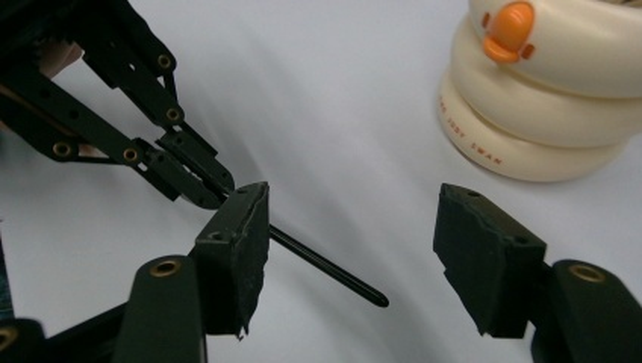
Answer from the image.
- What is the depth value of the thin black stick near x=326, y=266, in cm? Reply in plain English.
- From the lens, the thin black stick near x=326, y=266 is about 16.9 centimetres away.
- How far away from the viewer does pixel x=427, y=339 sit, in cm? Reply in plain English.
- Seen from the camera, pixel x=427, y=339 lies at a depth of 15.3 centimetres.
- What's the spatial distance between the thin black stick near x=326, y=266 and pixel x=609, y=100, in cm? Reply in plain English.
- The distance of the thin black stick near x=326, y=266 from pixel x=609, y=100 is about 14.0 centimetres.
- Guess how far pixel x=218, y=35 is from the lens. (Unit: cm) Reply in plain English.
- The distance between the lens and pixel x=218, y=35 is 28.0 centimetres.
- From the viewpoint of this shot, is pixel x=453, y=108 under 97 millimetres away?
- No
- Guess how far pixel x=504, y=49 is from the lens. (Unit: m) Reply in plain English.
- The distance between the lens and pixel x=504, y=49 is 0.128 metres.
